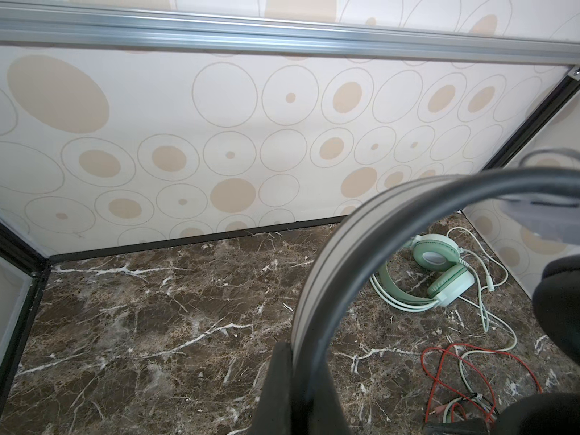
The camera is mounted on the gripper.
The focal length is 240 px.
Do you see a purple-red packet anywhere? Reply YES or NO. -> NO.
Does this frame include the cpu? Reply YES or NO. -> NO.
depth check: pixel (422, 172) vs pixel (504, 28), which is farther -> Pixel (422, 172).
how far away is pixel (343, 157) from pixel (132, 149)
(in mm) -> 425 mm.
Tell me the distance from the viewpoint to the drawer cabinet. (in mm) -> This photo doesn't show any drawer cabinet.
Do you have the mint-green headphones in sight? Reply YES or NO. -> YES.
